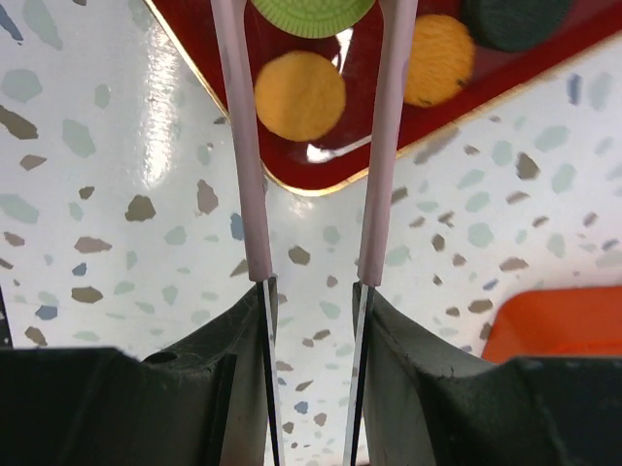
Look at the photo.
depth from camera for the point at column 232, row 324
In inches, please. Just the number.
3.7

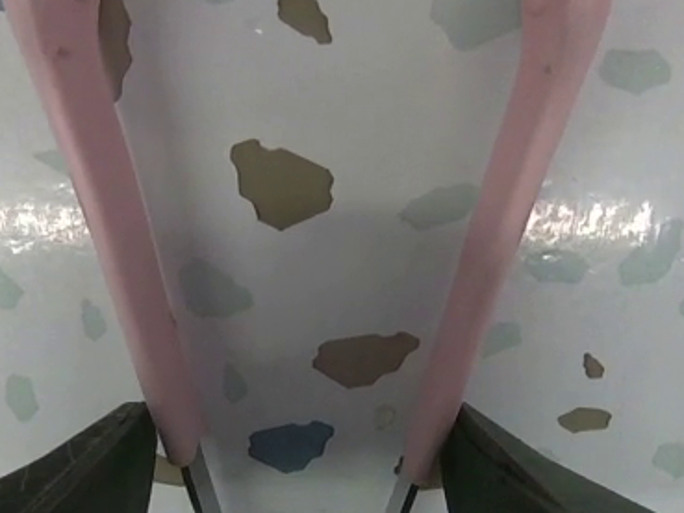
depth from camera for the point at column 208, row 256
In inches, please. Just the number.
5.5

